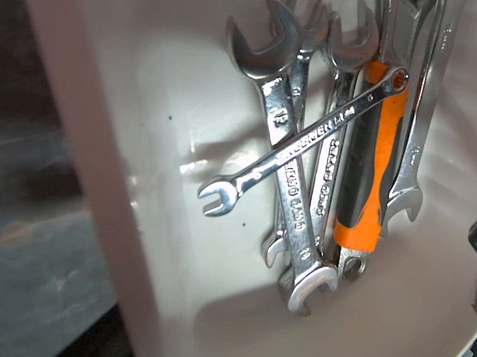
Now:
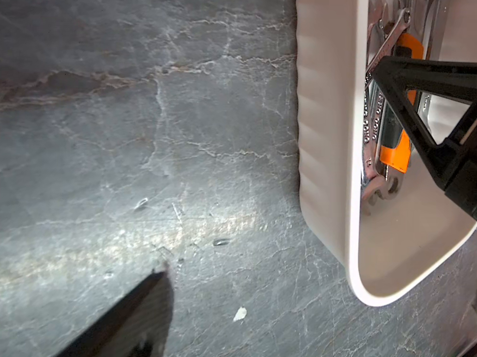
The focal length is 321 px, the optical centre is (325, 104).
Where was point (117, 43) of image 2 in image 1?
out of view
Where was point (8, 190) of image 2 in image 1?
out of view
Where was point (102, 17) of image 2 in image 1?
out of view
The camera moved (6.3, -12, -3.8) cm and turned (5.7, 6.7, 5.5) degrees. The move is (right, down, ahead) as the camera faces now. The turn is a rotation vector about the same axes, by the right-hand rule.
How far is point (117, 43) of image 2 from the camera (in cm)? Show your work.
Same point in image 1: out of view, so can't triangulate
Estimated depth: about 13.4 cm
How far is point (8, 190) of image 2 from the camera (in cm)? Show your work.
Same point in image 1: out of view, so can't triangulate
Estimated depth: about 12.1 cm
